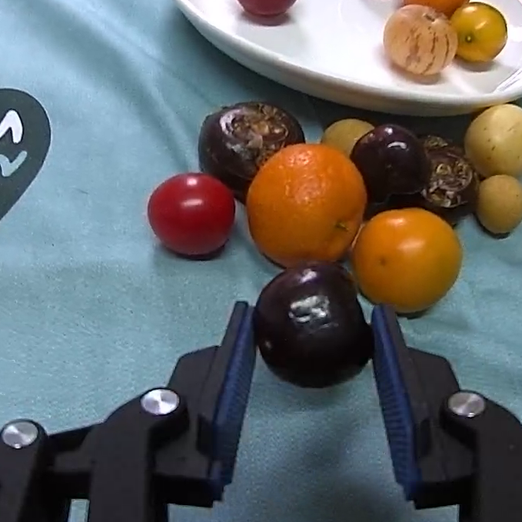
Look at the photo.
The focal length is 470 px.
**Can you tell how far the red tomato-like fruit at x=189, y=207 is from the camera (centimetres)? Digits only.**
16.1

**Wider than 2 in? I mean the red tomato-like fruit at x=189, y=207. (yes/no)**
no

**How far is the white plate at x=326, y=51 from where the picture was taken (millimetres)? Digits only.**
260

